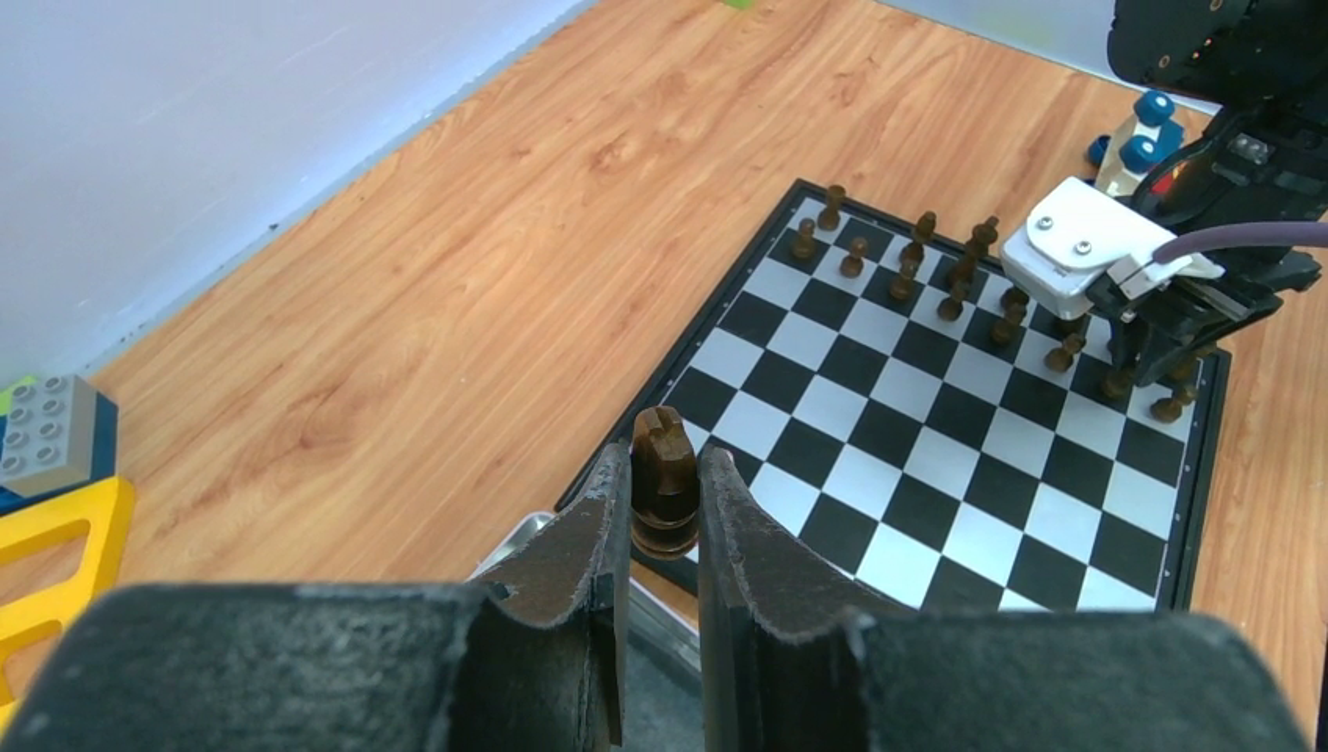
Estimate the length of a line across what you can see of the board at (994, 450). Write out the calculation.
True span ≈ 31.2 cm
Edges: (693, 326), (1198, 534)
Apparent span = sqrt((1198 - 693)^2 + (534 - 326)^2) = 546 px
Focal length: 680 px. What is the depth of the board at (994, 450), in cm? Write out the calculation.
Distance from the camera = focal length * true span / apparent span = 680 * 31.2 / 546 = 38.9 cm
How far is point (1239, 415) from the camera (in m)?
0.440
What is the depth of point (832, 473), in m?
0.388
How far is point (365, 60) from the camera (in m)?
0.527
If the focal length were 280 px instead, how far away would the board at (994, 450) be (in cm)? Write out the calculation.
Distance from the camera = focal length * true span / apparent span = 280 * 31.2 / 546 = 16.0 cm
